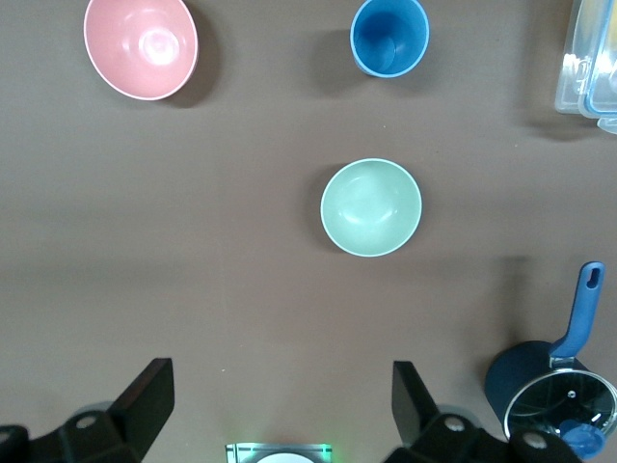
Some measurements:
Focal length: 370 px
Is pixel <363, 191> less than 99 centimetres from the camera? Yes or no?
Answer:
Yes.
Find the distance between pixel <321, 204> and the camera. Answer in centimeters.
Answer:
50.9 centimetres.
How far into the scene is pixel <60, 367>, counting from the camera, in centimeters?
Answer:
63.7 centimetres.
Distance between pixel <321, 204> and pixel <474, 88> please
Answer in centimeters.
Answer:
26.3 centimetres.
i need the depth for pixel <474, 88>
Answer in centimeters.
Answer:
50.5 centimetres.
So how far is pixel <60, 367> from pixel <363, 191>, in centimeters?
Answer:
59.5 centimetres.
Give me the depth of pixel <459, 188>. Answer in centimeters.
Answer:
54.5 centimetres.
